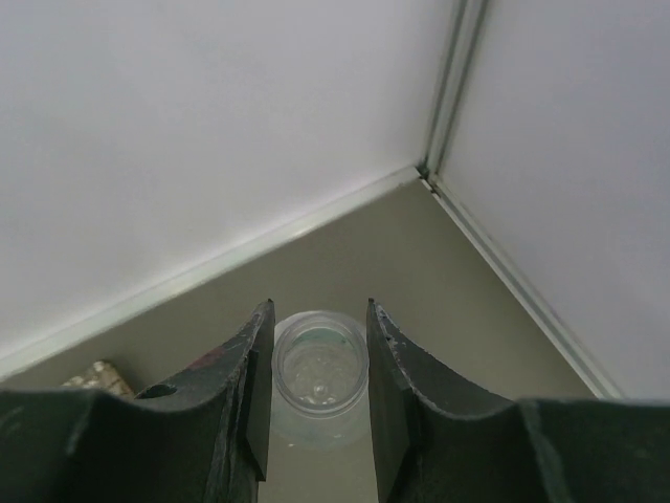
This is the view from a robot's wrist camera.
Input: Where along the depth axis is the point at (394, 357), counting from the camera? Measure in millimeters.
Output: Roughly 95 mm.
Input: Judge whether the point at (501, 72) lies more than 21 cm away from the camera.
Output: yes
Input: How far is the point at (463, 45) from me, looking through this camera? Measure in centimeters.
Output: That's 44.0 cm.
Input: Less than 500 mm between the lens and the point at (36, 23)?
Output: yes
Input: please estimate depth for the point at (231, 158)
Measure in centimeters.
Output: It's 43.5 cm away.
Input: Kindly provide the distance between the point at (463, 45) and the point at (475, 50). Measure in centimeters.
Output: I'd say 1.6 cm.
